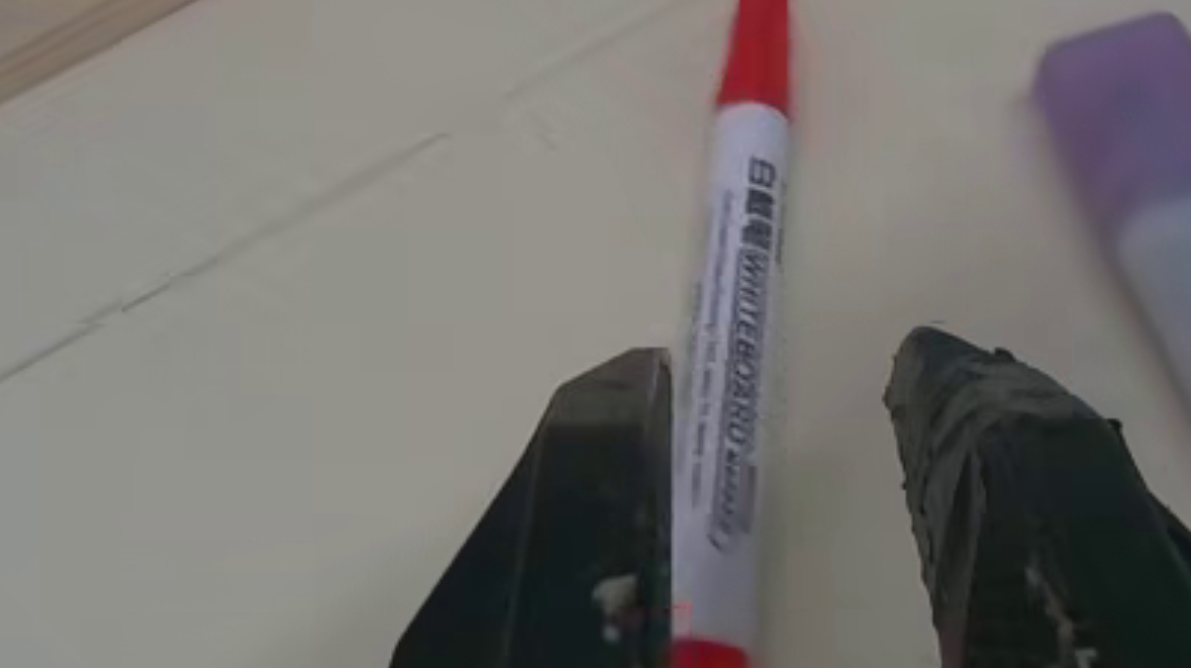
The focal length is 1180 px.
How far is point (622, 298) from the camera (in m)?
0.205
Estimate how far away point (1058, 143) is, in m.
0.208
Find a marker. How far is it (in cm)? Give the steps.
Pixel: (735, 304)
Edge pixels: (690, 337), (773, 343)
Apparent span = √((773 − 690)² + (343 − 337)²) = 83 px
True span ≈ 1.3 cm
Depth = focal length × true span / apparent span = 1180 × 1.3 / 83 = 18.5 cm
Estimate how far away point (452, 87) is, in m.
0.236
